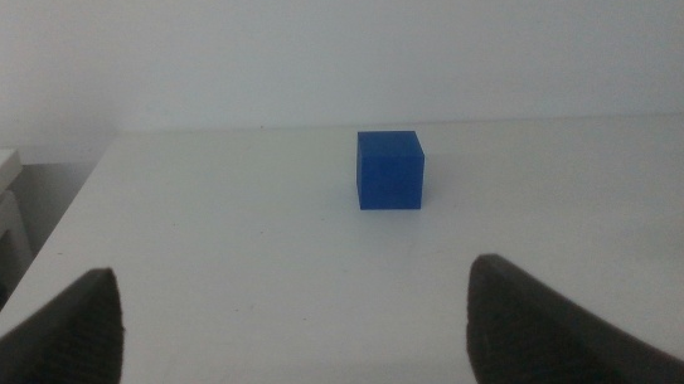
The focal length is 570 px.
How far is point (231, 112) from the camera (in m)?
0.644
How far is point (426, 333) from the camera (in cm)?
35.3
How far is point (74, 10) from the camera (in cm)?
59.7
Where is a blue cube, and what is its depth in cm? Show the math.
Location: (388, 150)
Edges: (390, 132), (390, 208)
Apparent size = 208 - 132 = 76 px
True size ≈ 6.6 cm
Depth = focal length * true size / apparent size = 570 * 6.6 / 76 = 49.5 cm
